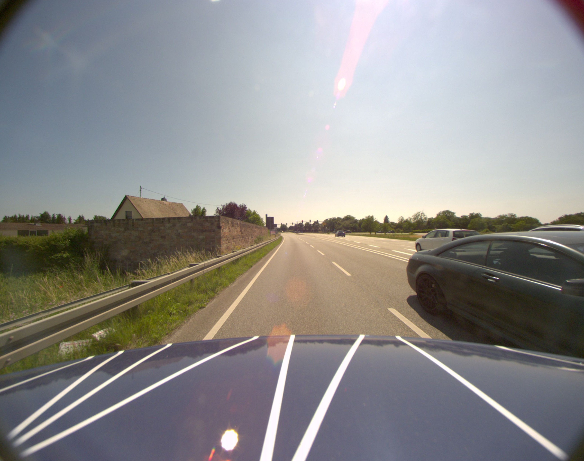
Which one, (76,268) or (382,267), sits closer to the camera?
(382,267)

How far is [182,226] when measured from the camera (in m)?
10.1

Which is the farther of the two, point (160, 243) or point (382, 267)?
point (160, 243)

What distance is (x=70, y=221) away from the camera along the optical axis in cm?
5660

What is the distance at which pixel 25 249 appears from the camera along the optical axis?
39.7 feet

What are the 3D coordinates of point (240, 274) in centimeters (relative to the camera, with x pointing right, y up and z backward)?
(-202, -160, -782)

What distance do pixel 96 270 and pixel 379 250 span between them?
54.6 ft

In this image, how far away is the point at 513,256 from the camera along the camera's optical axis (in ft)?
9.70

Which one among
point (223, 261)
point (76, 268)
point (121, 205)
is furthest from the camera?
point (121, 205)

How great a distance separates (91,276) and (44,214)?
265ft

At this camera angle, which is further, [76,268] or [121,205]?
[121,205]

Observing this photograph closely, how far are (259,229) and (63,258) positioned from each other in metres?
17.5

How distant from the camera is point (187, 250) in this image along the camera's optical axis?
9973 millimetres

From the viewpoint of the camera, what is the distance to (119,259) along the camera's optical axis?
11491 millimetres

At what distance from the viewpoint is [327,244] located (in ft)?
75.6

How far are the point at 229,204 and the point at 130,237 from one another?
2548 cm

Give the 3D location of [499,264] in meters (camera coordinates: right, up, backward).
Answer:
(3.53, -0.54, -3.50)

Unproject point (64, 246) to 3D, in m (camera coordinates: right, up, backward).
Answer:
(-12.41, -0.76, -11.13)

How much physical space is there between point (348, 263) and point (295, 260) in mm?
3145

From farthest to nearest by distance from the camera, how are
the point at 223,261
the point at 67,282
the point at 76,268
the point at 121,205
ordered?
1. the point at 121,205
2. the point at 76,268
3. the point at 67,282
4. the point at 223,261

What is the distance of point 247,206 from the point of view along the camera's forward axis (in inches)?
1457

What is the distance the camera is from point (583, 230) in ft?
27.1

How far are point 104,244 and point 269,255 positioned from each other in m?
9.57
